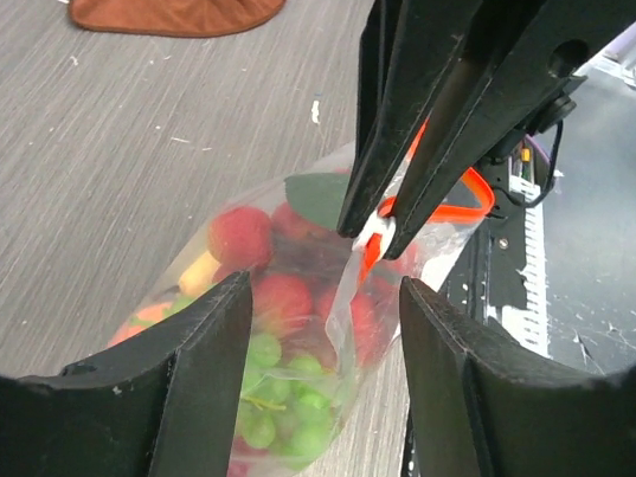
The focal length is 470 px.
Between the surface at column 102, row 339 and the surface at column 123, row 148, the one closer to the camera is the surface at column 102, row 339.
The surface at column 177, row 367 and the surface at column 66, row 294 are 0.331 m apart.
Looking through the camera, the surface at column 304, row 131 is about 0.496 m away.
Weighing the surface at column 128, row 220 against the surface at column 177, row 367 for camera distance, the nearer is the surface at column 177, row 367.
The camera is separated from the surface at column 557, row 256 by 0.503 m.
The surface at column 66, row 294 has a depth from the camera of 0.361 m.
